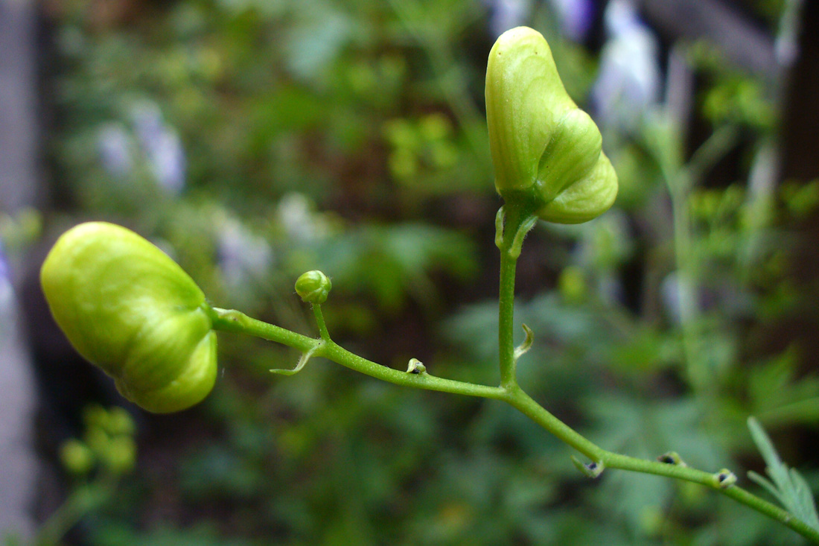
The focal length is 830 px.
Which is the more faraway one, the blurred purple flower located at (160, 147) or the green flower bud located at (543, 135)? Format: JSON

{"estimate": "blurred purple flower"}

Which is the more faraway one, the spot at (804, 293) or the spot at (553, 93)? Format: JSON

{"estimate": "spot at (804, 293)"}

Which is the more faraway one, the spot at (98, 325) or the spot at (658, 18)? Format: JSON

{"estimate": "spot at (658, 18)"}

